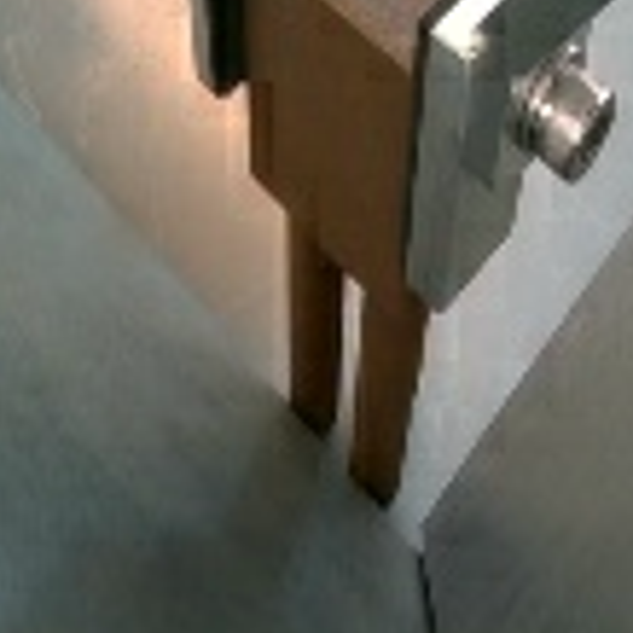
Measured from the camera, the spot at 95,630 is 0.123 metres away.
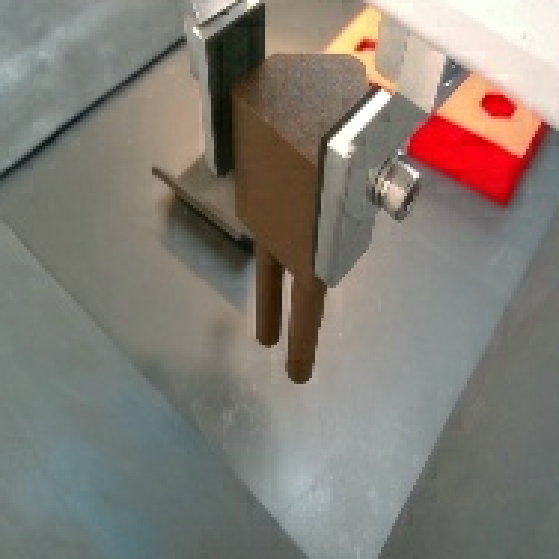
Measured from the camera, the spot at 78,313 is 0.404 metres away.
